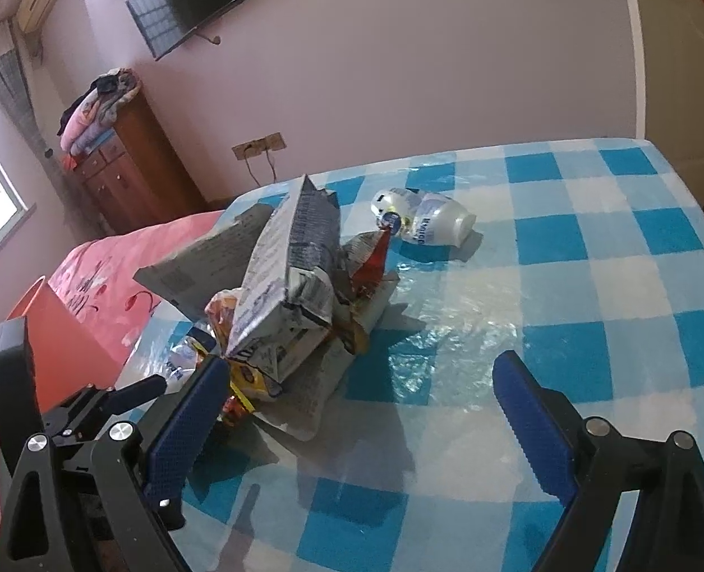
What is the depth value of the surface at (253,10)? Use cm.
108.0 cm
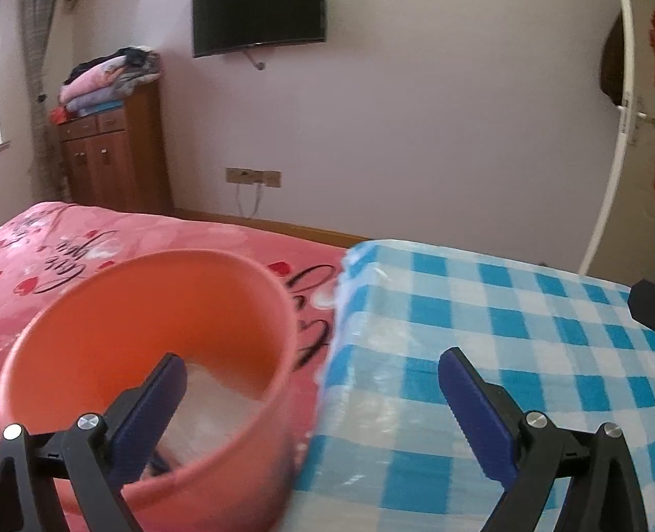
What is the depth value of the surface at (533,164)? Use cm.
118.5 cm
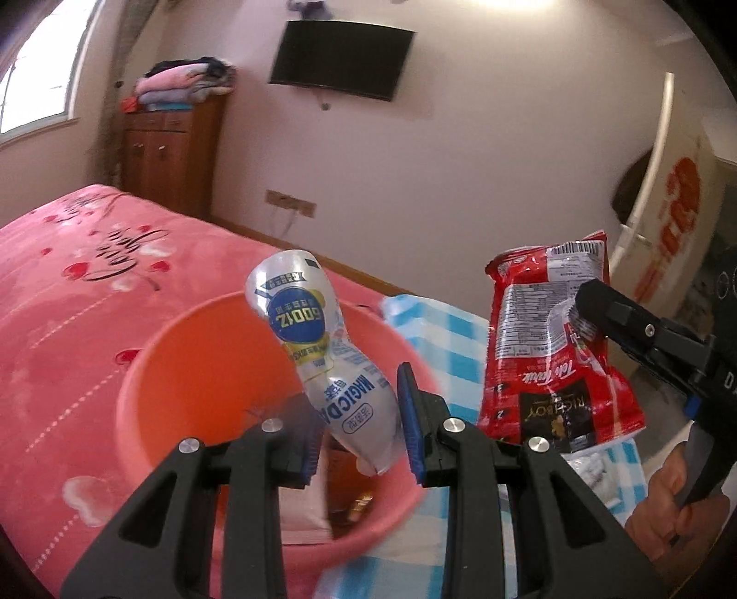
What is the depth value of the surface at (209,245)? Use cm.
67.4 cm
